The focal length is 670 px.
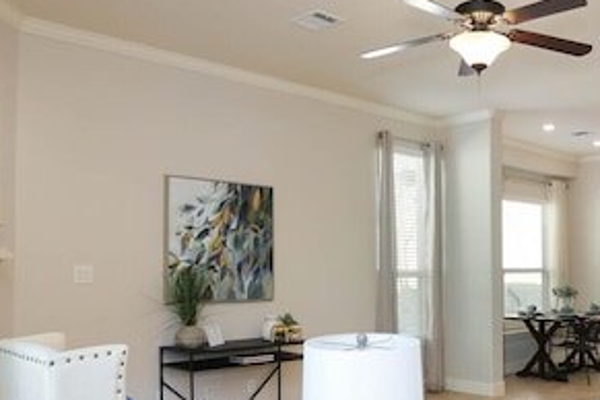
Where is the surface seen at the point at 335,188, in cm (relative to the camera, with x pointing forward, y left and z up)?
(615, -34, 9)

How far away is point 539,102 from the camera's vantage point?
6.18m

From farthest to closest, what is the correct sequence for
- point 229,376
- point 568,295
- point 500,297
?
point 568,295, point 500,297, point 229,376

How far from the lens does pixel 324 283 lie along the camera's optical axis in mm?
5992

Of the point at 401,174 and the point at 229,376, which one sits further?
the point at 401,174

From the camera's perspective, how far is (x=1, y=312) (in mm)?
4294

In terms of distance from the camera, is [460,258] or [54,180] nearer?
[54,180]

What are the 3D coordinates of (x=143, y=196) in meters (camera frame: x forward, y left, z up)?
(5.07, 1.08, 0.00)

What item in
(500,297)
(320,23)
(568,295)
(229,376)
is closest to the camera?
(320,23)

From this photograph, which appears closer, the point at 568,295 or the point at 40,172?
the point at 40,172

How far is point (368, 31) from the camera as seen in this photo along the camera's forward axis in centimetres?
456

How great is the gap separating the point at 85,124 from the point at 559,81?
3665mm

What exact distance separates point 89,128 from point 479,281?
383 cm

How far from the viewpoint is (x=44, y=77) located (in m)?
4.72

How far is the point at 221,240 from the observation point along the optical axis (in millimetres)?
5385

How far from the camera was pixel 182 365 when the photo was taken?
4861 mm

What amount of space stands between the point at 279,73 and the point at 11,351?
3.76 m

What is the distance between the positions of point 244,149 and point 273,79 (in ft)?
2.09

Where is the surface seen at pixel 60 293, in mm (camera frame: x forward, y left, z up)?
(4622, 1517, -630)

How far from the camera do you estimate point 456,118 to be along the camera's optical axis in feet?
22.6

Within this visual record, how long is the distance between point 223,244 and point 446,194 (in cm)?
267

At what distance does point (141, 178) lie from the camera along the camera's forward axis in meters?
5.07

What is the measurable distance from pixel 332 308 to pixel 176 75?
2.33m
